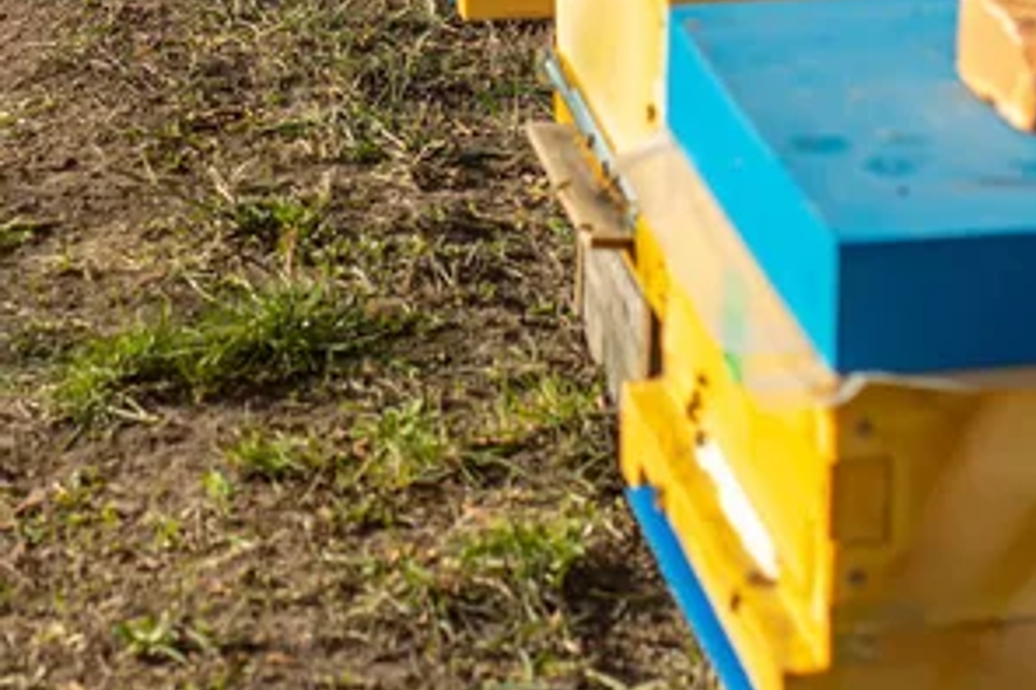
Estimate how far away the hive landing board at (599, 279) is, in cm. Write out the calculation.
Edges: (539, 120), (619, 405)
Real size ≈ 31.9 cm
Size in pixels = √((619 - 539)² + (405 - 120)²) = 296 px
Focal length ≈ 3290 px
Distance from the camera = focal length × real size / size in pixels = 3290 × 31.9 / 296 = 354.6 cm
